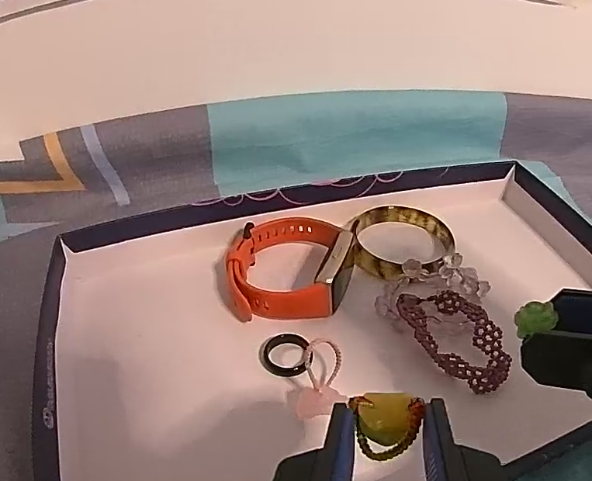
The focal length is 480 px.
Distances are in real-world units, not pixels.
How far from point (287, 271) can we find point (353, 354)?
2.63 inches

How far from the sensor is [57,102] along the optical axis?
1.078 ft

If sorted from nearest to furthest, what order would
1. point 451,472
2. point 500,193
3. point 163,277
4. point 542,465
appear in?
point 451,472, point 542,465, point 163,277, point 500,193

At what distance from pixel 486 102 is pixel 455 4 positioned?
0.096 meters

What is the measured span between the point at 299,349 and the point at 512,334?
109 mm

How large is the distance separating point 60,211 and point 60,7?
155mm

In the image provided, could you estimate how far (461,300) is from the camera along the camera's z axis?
0.748 feet

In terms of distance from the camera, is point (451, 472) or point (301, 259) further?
point (301, 259)

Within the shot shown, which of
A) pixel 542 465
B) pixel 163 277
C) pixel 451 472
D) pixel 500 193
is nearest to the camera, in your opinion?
pixel 451 472

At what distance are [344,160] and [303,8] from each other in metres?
0.126

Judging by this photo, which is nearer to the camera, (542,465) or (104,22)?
(542,465)

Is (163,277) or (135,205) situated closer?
(163,277)

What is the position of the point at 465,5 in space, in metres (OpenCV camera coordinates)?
(0.131, -0.201, 0.348)

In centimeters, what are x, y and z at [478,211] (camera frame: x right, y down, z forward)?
(12.5, -2.2, 31.4)

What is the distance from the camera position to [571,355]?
0.115 meters

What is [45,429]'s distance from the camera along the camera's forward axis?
15.9 cm

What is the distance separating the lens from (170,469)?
6.77 inches

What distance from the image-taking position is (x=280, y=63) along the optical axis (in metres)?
0.349

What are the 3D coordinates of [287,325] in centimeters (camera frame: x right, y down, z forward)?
(-0.5, 4.1, 23.3)

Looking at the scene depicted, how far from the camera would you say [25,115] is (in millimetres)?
324

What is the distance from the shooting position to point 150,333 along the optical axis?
0.230 meters

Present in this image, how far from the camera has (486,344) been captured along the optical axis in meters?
0.212

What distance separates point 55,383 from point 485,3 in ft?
1.326
